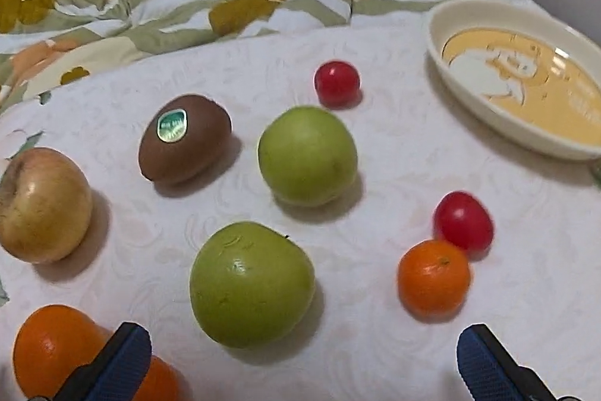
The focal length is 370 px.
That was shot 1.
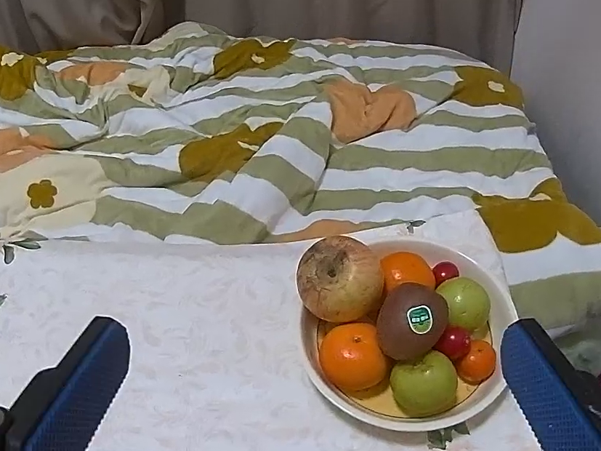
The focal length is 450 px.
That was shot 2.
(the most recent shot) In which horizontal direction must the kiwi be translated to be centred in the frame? left
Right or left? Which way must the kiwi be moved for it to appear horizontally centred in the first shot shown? right
